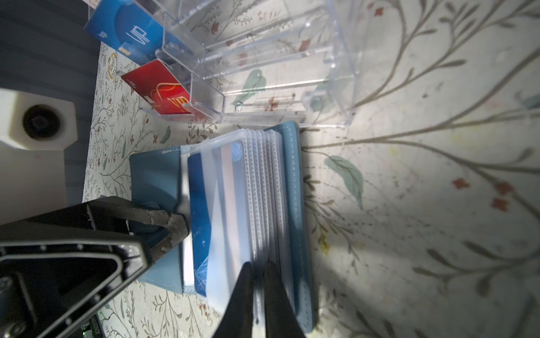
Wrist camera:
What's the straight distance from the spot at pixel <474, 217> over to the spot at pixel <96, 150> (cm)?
58.1 centimetres.

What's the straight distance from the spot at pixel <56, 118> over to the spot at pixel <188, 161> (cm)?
8.9 centimetres.

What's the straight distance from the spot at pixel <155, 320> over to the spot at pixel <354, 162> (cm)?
25.2 centimetres.

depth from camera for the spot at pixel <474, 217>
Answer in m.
0.066 metres.

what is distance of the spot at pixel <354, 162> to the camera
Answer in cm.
9.1 centimetres.

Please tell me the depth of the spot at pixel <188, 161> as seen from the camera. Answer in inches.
5.4 inches.

